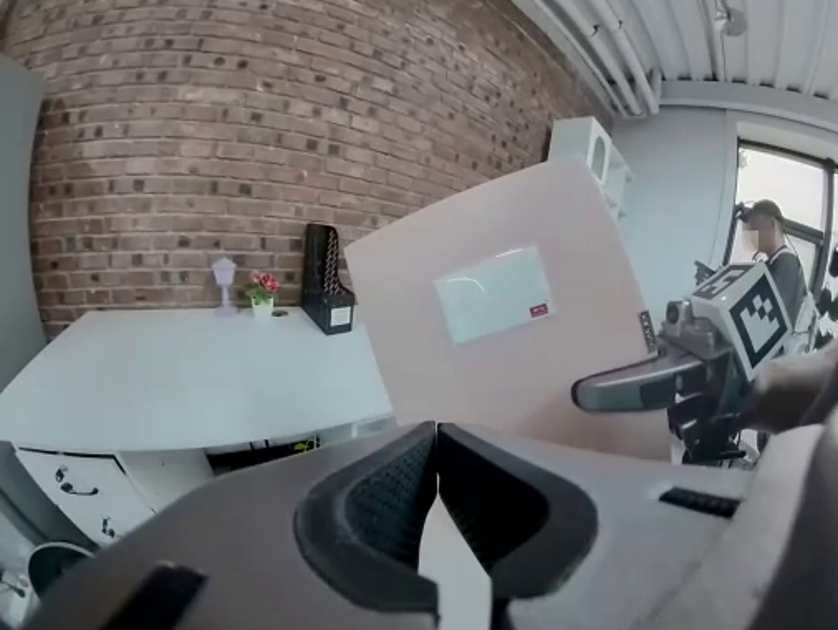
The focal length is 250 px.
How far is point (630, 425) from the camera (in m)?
0.162
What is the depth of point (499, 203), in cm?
18.8
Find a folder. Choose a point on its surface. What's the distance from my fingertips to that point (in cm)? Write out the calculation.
Where the fingertips would meet: pixel (447, 419), depth ≈ 11.0 cm
Folder: pixel (502, 322), depth ≈ 19.3 cm
Forward = object depth - fingertip depth = 19.3 - 11.0 = 8.3 cm
Right of the fingertips ≈ 4.9 cm
Down from the fingertips ≈ -3.9 cm
Total distance = sqrt(forward^2 + right^2 + down^2) = sqrt(8.3^2 + 4.9^2 + (-3.9)^2) = 10.4 cm
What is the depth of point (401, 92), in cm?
80.1
